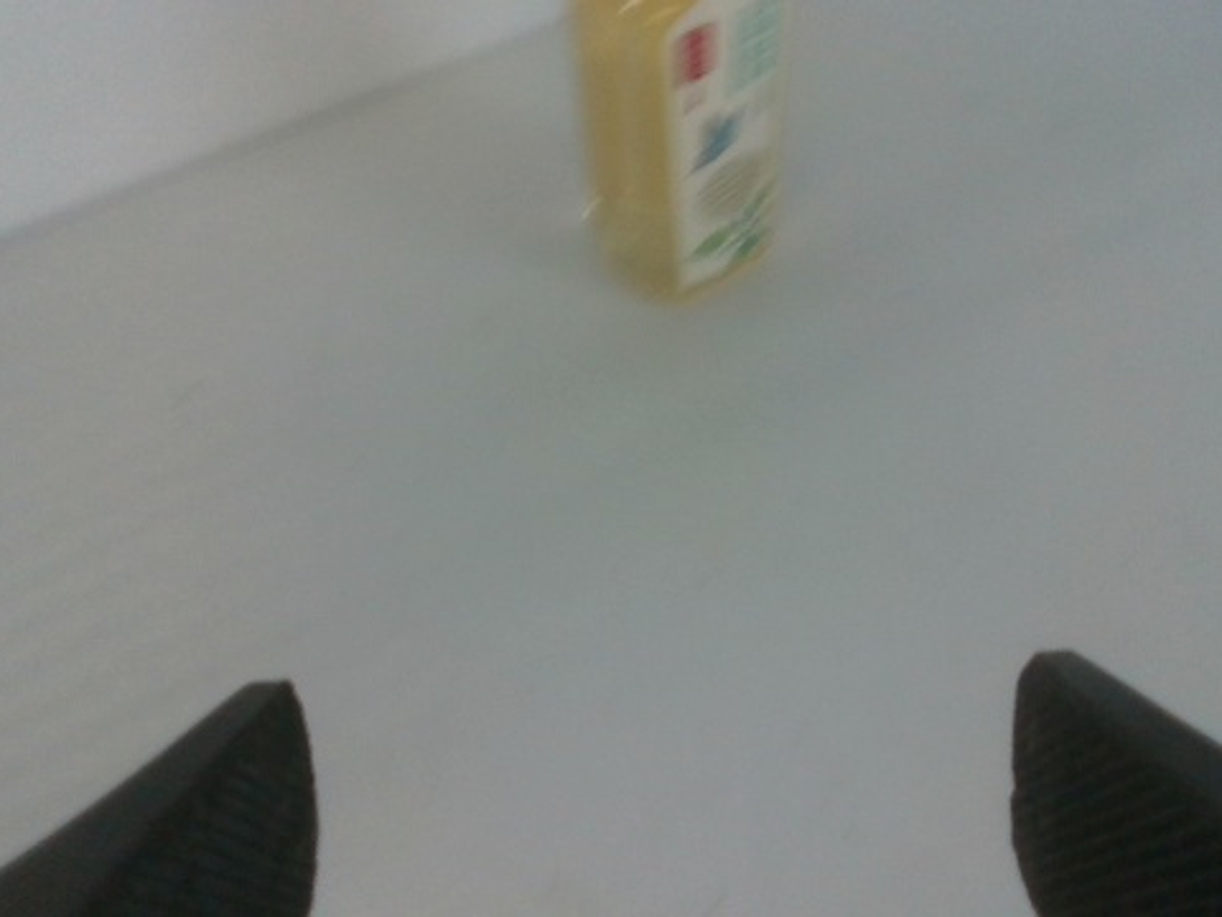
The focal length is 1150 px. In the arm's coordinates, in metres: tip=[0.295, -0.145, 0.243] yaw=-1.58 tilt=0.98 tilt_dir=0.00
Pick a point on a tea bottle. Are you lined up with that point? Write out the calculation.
Tea bottle: pixel (688, 141)
Spot straight below the gripper: below the picture
Error right in the picture ≈ 0.012 m
Error up in the picture ≈ 0.251 m
Picture right, in the arm's axes = (cos(yaw), sin(yaw)) = (cos(-1.58), sin(-1.58)) = (-0.009, -1.000)
Picture up, in the arm's axes = (-sin(yaw), cos(yaw)) = (1.000, -0.009)
Move = error right × picture right + error up × picture up = 0.012 × (-0.009, -1.000) + 0.251 × (1.000, -0.009) = (0.251, -0.014) m
Target = tip + move = (0.295, -0.145) + (0.251, -0.014) = (0.546, -0.159) m
Distance to move = √(0.251² + (-0.014)²) = 0.251 m
Lined up (within 0.02 m)? 0.251 ≥ 0.02, so no
